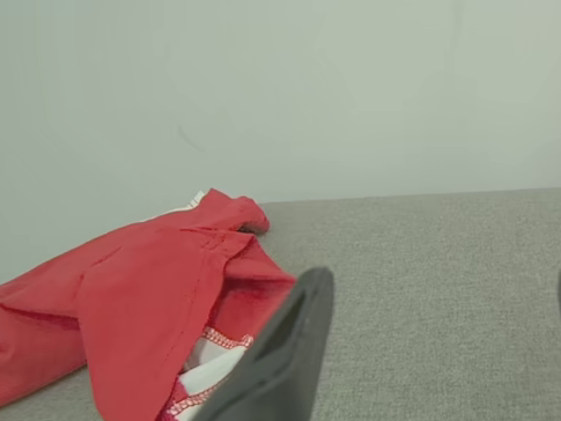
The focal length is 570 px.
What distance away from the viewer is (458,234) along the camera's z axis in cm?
38.9

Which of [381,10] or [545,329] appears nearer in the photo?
[545,329]

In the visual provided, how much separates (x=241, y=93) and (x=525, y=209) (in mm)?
373

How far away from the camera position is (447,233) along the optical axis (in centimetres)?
39.3

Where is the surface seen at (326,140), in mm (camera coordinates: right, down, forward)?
(53, -80, 667)

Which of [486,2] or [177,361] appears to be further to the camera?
[486,2]

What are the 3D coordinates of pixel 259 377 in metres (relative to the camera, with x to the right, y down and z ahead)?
(-0.003, 0.024, 0.083)

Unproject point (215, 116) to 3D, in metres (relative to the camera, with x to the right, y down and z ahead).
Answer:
(-0.069, -0.105, 0.692)

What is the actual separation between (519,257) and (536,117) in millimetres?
311

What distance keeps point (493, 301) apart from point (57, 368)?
24.6cm

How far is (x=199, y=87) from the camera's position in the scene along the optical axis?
0.685 m

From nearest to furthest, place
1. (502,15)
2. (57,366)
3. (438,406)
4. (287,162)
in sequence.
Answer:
(438,406) → (57,366) → (502,15) → (287,162)

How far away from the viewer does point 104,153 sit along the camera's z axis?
2.458ft

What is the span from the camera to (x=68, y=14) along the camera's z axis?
0.695 m

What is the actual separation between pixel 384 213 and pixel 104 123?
0.406m

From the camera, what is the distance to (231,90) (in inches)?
26.62

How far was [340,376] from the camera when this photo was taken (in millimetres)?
282

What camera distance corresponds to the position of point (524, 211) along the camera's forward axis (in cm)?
40.5

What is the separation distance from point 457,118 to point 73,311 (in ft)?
1.442

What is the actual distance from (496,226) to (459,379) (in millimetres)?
164

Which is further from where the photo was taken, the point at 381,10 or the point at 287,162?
the point at 287,162

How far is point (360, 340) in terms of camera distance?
0.303 meters

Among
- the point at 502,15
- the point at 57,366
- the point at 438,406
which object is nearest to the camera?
the point at 438,406
